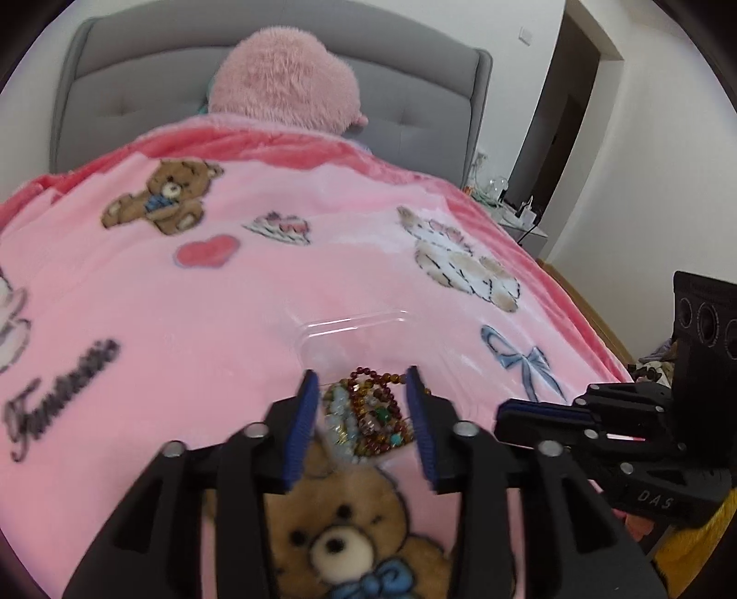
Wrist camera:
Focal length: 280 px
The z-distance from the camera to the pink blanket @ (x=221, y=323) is 9.1 in.
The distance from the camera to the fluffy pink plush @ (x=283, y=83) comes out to 19.2 in.
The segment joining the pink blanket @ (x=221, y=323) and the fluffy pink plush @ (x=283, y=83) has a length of 23.9 in.
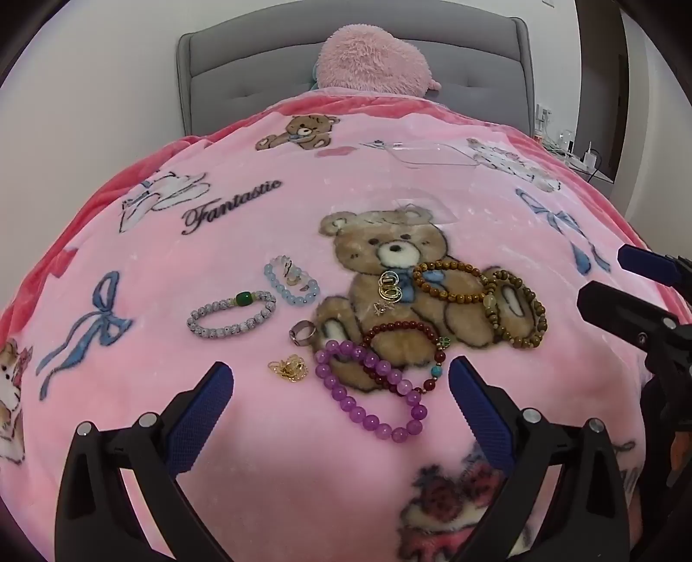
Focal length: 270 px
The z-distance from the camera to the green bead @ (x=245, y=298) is 8.6 in.
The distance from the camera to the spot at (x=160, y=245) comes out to 11.5 in.
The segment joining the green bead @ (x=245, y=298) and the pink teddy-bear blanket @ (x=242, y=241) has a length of 3.9 in.
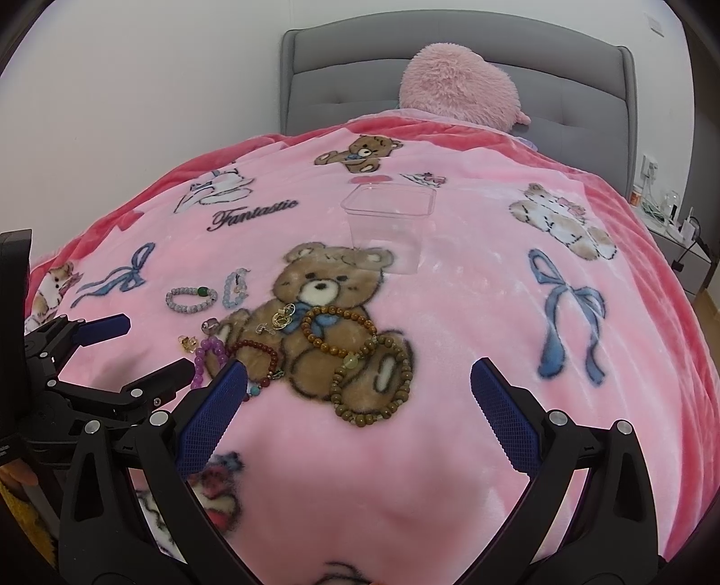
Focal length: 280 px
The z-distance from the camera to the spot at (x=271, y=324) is 10.1 in.
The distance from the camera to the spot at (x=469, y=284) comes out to 10.9 in.
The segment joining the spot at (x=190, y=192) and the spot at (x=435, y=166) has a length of 22.9 in.
